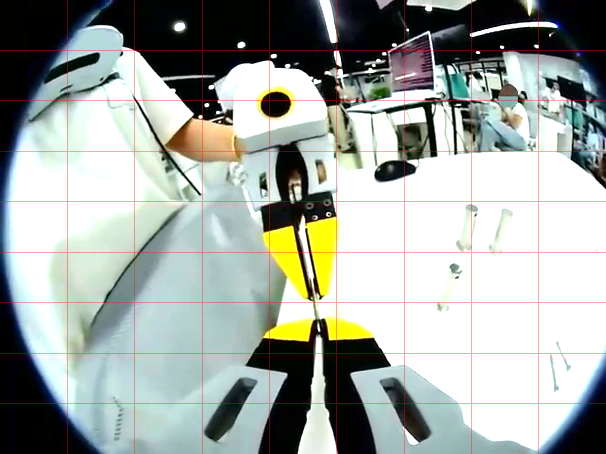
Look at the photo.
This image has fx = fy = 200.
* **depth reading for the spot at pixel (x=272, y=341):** 0.08 m.
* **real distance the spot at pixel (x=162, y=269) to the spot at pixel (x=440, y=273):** 0.33 m.
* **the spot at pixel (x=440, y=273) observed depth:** 0.21 m.
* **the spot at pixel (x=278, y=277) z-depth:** 0.29 m.
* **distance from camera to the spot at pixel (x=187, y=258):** 0.20 m.
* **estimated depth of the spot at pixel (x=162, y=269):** 0.18 m.
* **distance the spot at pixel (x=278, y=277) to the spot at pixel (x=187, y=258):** 0.14 m.
